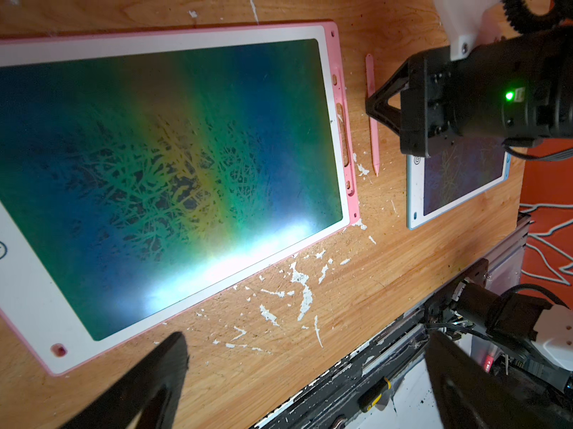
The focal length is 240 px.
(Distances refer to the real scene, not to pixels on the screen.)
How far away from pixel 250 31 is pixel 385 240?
0.266 meters

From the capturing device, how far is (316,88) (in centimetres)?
21.9

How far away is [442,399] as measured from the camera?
8.1 centimetres

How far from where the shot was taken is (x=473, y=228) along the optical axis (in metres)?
0.423

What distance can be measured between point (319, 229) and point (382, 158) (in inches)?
4.45

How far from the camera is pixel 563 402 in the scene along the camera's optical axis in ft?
1.740

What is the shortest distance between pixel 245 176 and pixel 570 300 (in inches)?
31.67

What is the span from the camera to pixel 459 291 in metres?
0.424

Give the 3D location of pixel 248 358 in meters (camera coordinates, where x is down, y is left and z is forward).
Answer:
(0.142, 0.039, 0.261)

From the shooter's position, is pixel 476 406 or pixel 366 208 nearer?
pixel 476 406

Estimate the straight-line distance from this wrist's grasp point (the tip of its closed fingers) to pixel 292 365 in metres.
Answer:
0.231

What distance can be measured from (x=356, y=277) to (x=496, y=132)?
20.8 cm

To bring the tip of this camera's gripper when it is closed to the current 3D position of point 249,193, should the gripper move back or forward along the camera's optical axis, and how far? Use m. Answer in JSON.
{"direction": "forward", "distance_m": 0.119}

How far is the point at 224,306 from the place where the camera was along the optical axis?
235 mm

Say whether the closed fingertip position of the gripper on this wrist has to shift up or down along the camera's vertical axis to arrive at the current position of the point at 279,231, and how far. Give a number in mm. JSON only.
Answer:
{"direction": "up", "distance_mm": 33}

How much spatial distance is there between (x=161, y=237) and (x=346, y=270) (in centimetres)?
20.4

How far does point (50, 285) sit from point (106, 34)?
0.154m

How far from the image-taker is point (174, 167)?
185 millimetres

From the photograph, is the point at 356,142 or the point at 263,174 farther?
the point at 356,142

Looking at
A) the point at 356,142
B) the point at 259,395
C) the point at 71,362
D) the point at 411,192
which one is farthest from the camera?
the point at 411,192

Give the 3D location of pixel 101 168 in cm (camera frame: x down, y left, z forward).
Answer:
(-2.8, 12.0, 16.7)

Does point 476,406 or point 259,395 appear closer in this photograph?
point 476,406

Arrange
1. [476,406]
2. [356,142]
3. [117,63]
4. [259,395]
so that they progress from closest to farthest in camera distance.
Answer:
1. [476,406]
2. [117,63]
3. [356,142]
4. [259,395]

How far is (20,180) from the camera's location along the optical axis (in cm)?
15.3

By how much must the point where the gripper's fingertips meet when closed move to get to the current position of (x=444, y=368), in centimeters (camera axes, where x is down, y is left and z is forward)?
(0.0, -4.5, -1.8)

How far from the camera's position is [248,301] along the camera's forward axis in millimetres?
245

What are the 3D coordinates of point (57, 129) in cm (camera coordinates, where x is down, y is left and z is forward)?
(-4.8, 13.6, 15.4)
